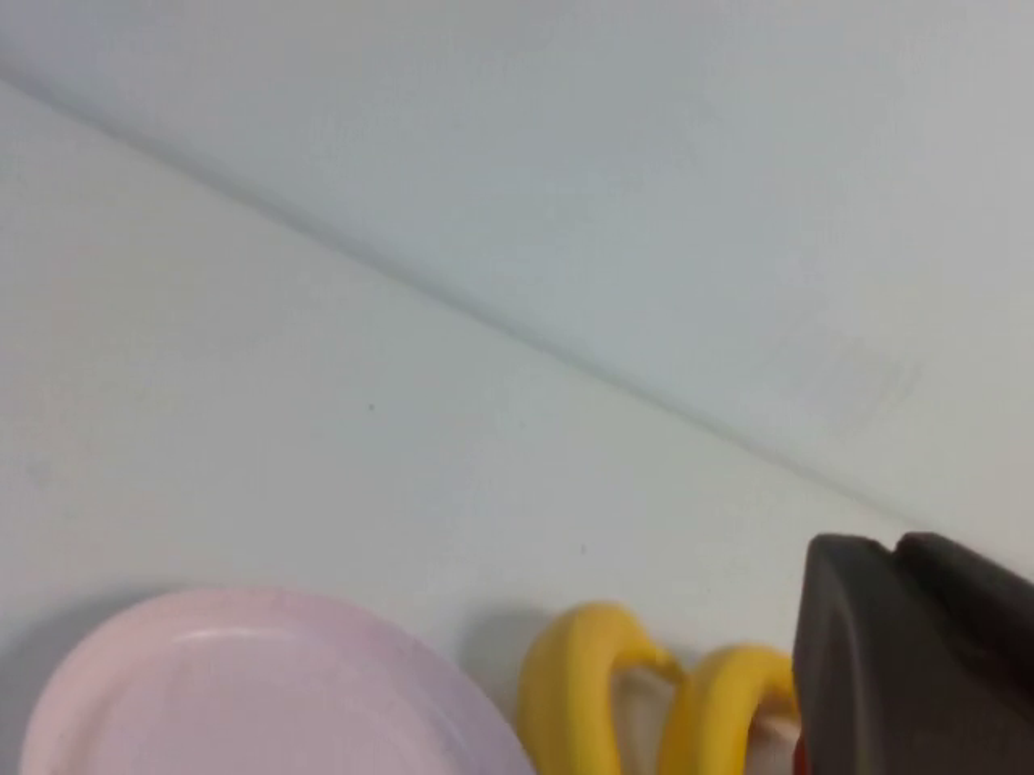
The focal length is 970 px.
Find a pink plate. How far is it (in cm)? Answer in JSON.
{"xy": [210, 682], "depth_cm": 36.0}
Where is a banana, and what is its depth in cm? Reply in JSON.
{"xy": [566, 722], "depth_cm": 38.9}
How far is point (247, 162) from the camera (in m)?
0.718
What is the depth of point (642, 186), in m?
0.734
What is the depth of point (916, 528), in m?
0.933
